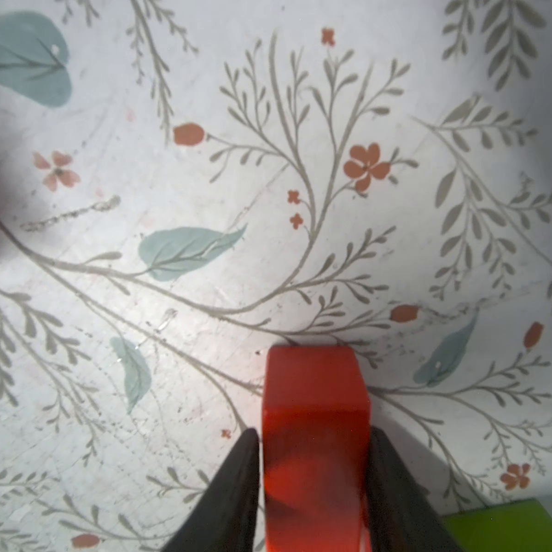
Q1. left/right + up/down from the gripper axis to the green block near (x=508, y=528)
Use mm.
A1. right 80 millimeters / down 59 millimeters

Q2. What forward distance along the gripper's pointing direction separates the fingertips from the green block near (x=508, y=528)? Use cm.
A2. ~0.9 centimeters

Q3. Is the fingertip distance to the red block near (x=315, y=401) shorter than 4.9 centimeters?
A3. yes

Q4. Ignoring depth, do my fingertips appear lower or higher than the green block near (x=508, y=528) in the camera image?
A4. higher

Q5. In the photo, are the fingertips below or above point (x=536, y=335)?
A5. below

